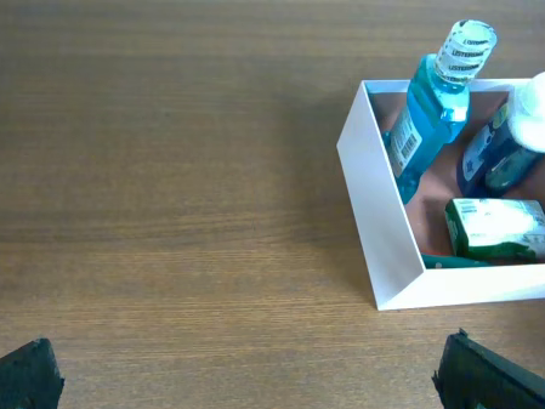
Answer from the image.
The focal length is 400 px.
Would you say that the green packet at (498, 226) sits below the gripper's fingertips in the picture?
No
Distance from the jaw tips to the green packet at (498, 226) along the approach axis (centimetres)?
25.8cm
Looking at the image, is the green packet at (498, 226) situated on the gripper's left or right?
Right
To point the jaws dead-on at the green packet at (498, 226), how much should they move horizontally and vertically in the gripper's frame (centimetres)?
Right 23.1cm / down 9.6cm
